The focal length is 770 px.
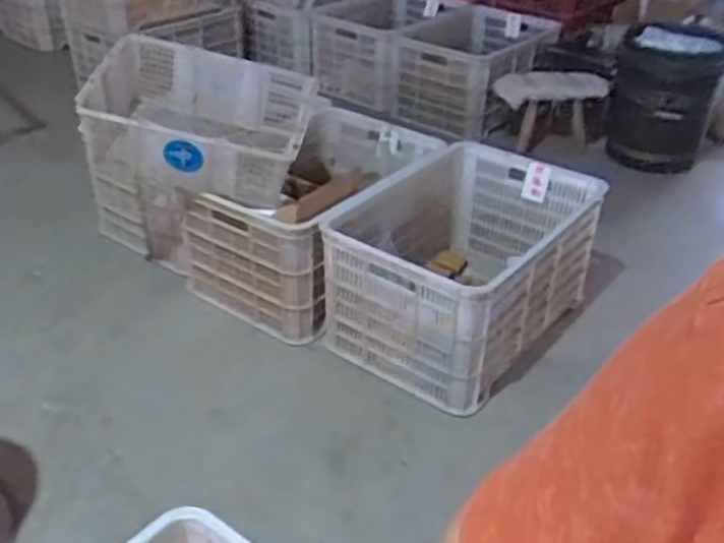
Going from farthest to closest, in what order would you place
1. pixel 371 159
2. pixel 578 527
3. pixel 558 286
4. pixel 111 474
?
pixel 371 159
pixel 558 286
pixel 111 474
pixel 578 527

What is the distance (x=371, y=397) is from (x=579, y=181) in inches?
29.93

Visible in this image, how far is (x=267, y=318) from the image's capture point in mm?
1860

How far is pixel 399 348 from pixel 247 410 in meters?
0.35

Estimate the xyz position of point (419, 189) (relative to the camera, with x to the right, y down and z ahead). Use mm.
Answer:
(148, -210, 1982)

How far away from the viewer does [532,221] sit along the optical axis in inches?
81.01

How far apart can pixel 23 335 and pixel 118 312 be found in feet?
0.74

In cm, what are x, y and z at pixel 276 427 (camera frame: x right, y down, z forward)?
(-17.6, 32.0, 158.2)

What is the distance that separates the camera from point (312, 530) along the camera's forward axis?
53.49 inches

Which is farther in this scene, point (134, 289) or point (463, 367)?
point (134, 289)

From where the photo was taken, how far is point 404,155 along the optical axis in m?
2.16

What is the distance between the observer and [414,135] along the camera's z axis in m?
2.18

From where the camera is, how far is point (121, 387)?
5.521 feet

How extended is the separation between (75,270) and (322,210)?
772 mm

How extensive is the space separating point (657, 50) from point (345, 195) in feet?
4.73

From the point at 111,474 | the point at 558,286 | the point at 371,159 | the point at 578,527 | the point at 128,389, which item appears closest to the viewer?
the point at 578,527

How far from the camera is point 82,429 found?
5.162 ft

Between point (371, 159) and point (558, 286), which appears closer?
point (558, 286)

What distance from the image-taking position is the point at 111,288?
79.89 inches

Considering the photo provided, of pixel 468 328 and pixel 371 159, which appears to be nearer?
pixel 468 328

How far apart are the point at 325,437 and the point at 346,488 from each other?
5.56 inches

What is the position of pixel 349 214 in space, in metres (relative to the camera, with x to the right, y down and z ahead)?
(-0.029, -0.131, 1.762)

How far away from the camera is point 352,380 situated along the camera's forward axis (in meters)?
1.74
